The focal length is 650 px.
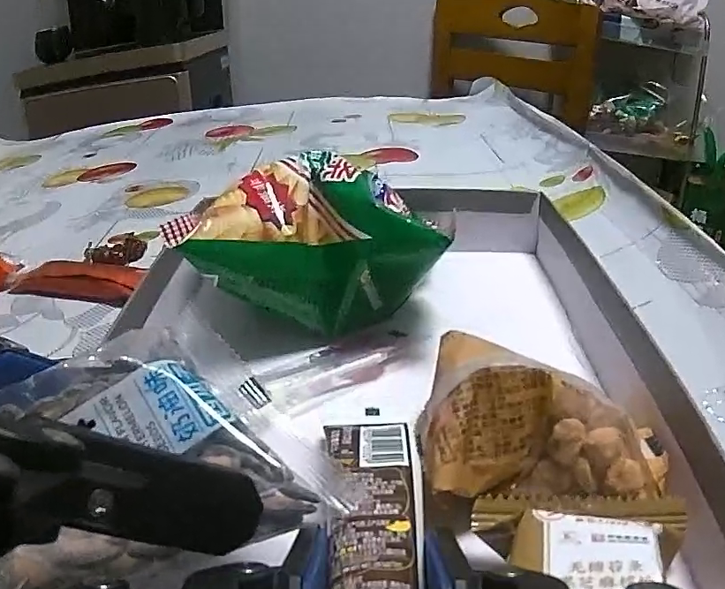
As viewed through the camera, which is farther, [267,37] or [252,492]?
[267,37]

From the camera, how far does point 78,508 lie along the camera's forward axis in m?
0.099

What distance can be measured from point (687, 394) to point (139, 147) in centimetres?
66.5

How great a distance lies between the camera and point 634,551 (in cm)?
14.0

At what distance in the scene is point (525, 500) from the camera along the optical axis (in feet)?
0.552

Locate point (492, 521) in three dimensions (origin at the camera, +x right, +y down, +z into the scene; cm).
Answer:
(3.3, 5.7, 15.9)

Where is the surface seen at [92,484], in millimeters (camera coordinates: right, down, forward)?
(-46, 31, 102)

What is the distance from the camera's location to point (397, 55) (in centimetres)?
157.3

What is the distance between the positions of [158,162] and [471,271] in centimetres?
39.8

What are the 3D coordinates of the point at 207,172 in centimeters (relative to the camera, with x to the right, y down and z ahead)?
(-13.8, -11.2, 57.9)

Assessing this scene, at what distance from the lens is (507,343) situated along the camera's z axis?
287 mm

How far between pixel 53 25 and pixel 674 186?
5.532 feet

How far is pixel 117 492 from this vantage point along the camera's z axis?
106 millimetres

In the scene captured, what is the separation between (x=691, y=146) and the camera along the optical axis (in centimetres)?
141.7

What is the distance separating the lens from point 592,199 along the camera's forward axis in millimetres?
420

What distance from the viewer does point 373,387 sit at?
26.1 centimetres

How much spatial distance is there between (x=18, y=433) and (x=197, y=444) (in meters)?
0.068

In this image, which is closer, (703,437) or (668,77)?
(703,437)

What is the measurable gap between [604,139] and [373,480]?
1.433 meters

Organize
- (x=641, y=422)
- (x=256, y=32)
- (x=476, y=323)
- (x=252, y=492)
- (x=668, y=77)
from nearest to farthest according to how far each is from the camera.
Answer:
(x=252, y=492) < (x=641, y=422) < (x=476, y=323) < (x=668, y=77) < (x=256, y=32)

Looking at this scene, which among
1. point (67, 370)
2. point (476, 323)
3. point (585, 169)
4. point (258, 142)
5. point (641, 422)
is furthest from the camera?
point (258, 142)

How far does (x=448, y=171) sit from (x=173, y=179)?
0.788ft

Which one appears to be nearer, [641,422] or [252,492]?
[252,492]
